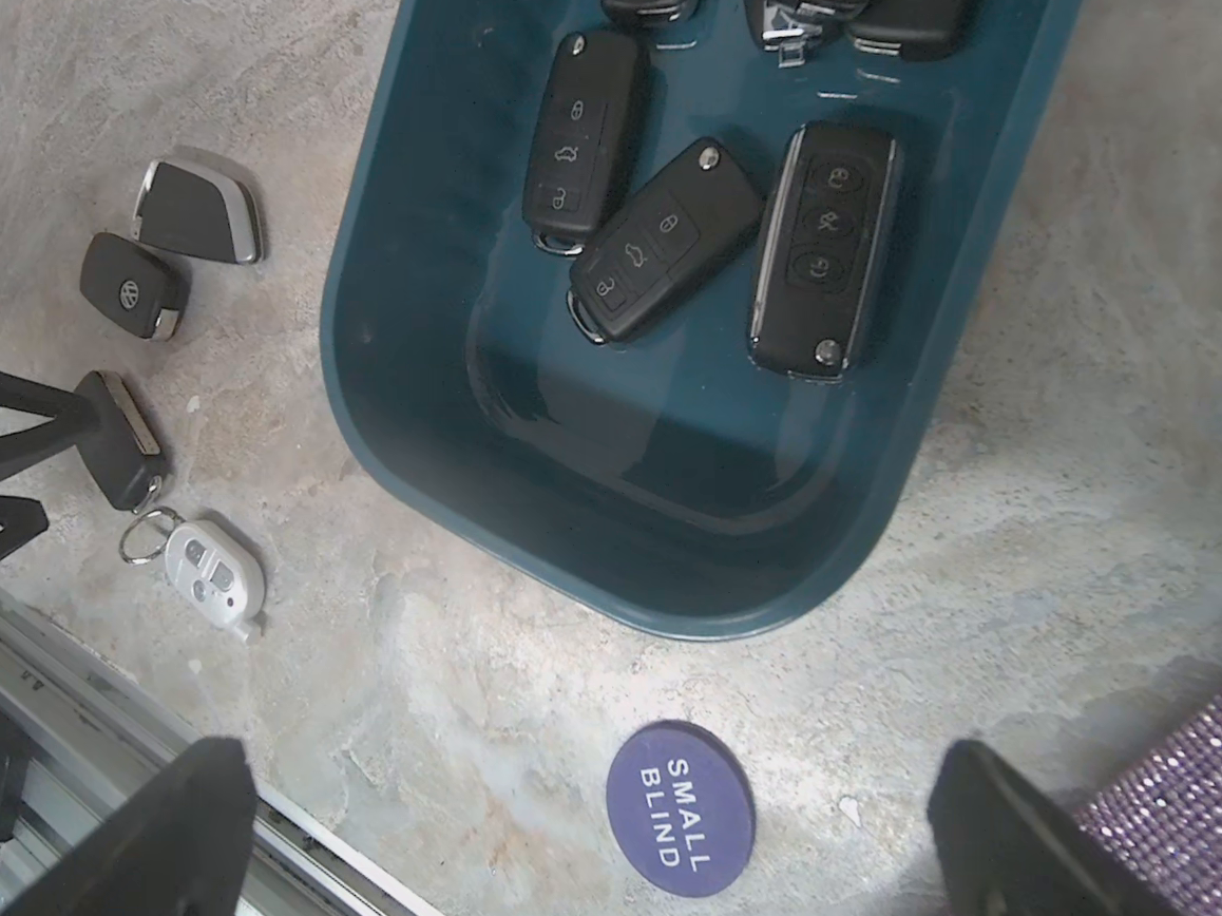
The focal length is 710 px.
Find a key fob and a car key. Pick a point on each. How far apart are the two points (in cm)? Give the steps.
Key fob: at (688, 217), depth ≈ 22.1 cm
Car key: at (589, 121), depth ≈ 23.6 cm
Difference across the image ≈ 4.5 cm
Depth difference = 23.6 - 22.1 = 1.5 cm
Straight-line distance = √(difference across the image² + depth difference²) = √(4.5² + 1.5²) = 4.7 cm
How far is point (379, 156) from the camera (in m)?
0.214
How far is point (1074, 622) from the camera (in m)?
0.188
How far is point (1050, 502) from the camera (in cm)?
19.2
